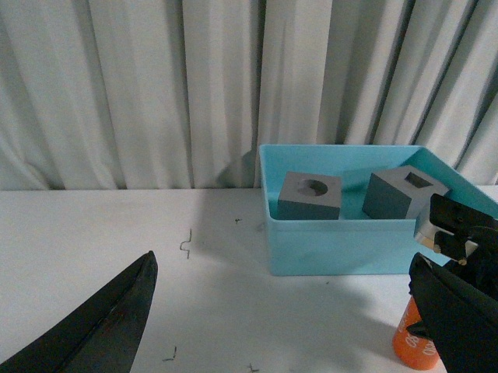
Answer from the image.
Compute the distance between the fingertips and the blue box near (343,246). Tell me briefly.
12.8 inches.
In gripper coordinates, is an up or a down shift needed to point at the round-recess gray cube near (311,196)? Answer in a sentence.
Go down.
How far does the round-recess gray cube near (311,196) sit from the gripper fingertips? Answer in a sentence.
Distance is 13.7 inches.
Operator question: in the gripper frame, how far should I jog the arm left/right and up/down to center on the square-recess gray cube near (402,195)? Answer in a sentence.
You'd move 9.0 inches right and 6.9 inches down.
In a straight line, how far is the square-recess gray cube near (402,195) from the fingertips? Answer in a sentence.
That's about 17.2 inches.
